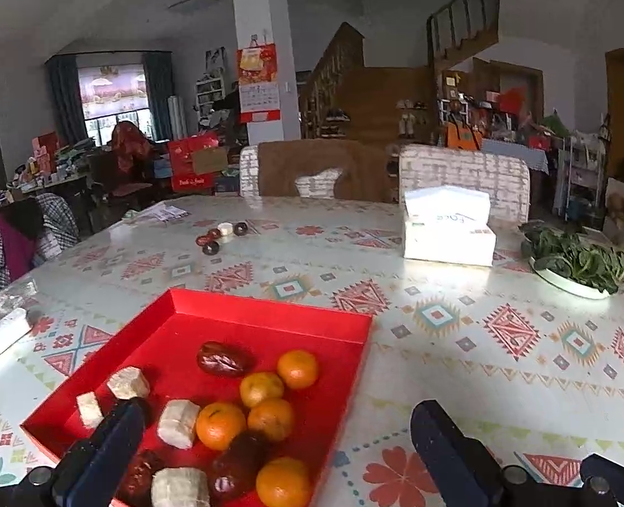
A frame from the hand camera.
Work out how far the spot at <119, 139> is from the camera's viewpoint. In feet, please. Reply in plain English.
About 10.0 feet.
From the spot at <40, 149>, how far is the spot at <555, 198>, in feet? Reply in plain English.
Looks like 19.8 feet.
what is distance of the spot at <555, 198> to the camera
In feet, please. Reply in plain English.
That's 10.3 feet.
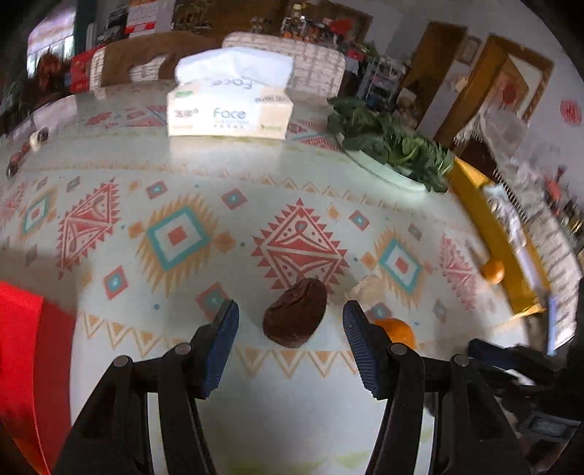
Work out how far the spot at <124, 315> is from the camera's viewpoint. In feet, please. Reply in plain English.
About 0.3 feet.
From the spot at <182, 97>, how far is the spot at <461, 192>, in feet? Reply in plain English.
Looks like 1.4 feet.
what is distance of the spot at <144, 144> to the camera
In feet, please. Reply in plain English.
That's 0.6 feet.
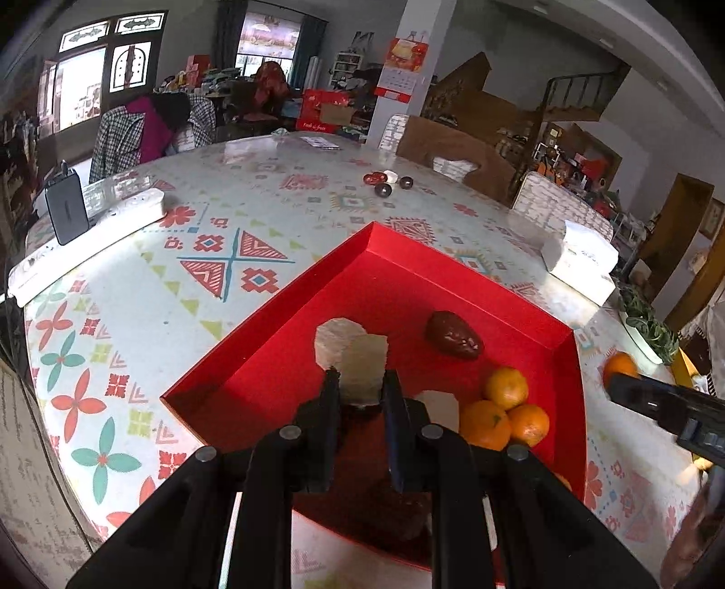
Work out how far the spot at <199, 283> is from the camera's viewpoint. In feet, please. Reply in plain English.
About 0.6 feet.
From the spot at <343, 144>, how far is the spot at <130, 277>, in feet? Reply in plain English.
Looks like 2.2 feet.
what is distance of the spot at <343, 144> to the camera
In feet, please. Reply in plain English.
That's 2.2 feet.
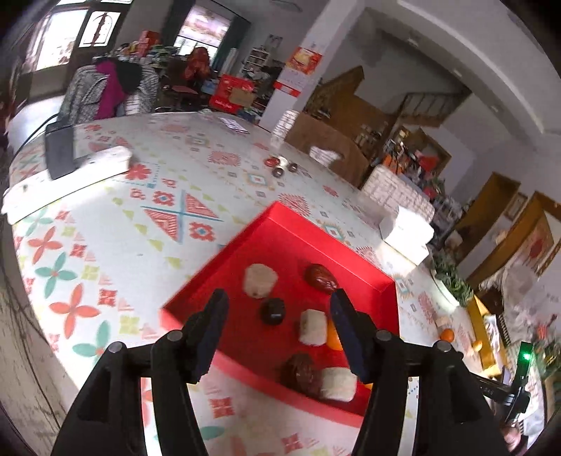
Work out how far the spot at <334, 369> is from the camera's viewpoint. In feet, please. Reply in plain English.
About 0.5 feet.
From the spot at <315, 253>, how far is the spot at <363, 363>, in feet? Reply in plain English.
Looks like 0.9 feet.
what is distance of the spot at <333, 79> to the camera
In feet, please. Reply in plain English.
That's 9.8 feet.
